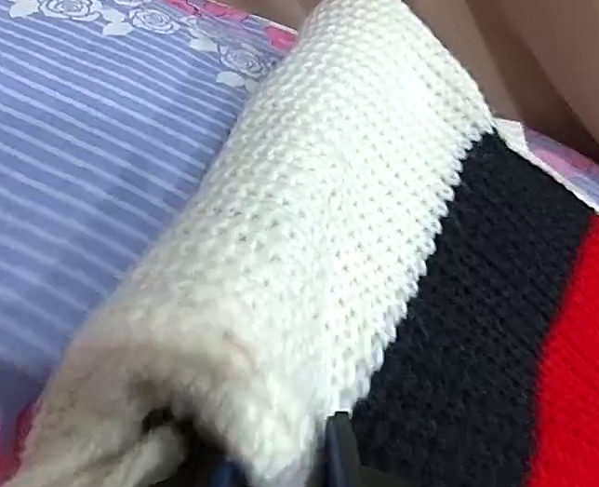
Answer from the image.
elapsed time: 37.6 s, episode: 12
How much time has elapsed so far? The elapsed time is 37.6 seconds.
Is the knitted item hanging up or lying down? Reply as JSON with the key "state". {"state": "lying down"}
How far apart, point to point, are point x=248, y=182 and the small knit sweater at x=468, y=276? 70 mm
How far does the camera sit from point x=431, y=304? 153 mm
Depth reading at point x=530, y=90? 328 mm
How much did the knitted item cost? Can't tell from the photo.
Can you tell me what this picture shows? A knitted garment with white, black and red sections lies on a striped fabric with a floral border.
